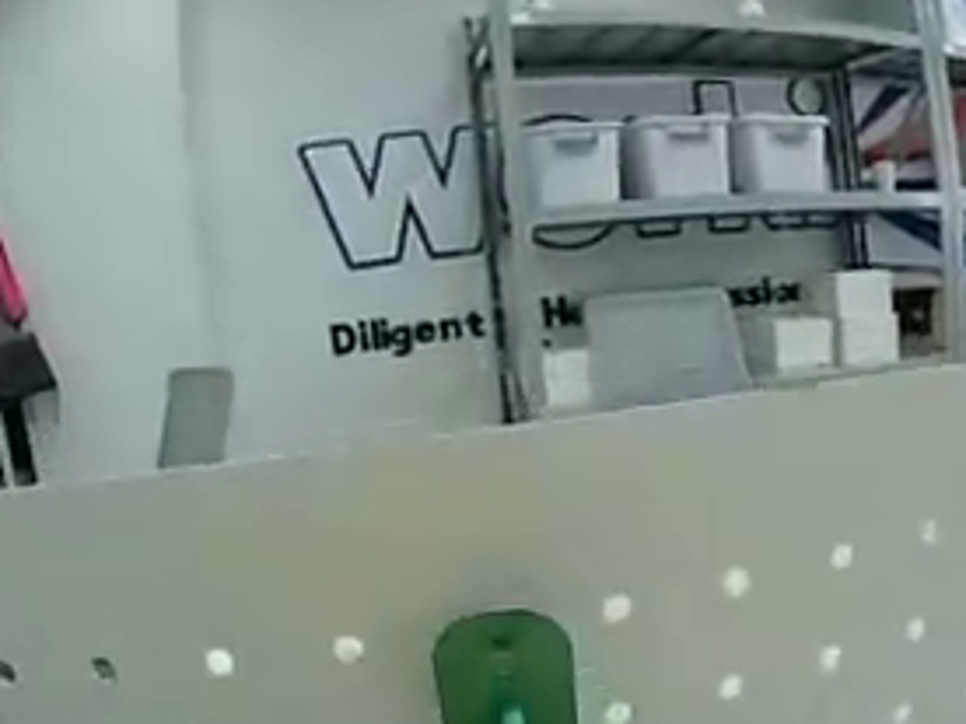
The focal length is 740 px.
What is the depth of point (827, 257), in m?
2.693
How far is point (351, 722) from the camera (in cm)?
13.6
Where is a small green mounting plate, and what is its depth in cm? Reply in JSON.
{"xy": [502, 662], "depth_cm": 12.6}
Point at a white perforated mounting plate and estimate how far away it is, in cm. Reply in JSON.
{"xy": [960, 627], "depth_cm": 15.7}
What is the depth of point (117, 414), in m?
2.149
